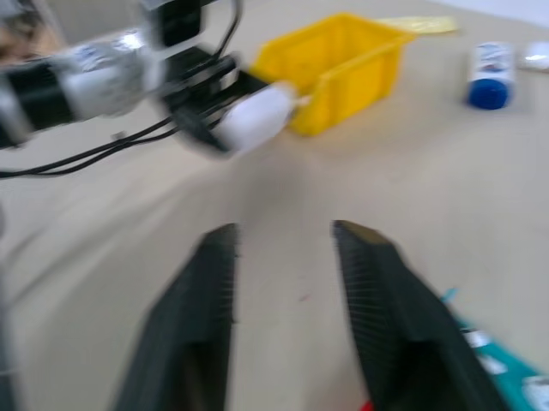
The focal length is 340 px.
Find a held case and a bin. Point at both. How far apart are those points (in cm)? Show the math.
Held case: at (256, 116), depth ≈ 22.2 cm
Bin: at (343, 50), depth ≈ 47.6 cm
Offset across the image ≈ 19.5 cm
Depth offset = 47.6 − 22.2 = 25.4 cm
Total distance = √(offset across the image² + depth offset²) = √(19.5² + 25.4²) = 32.0 cm
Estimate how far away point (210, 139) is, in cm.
24.2
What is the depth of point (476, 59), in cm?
44.4
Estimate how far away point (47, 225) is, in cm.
35.1
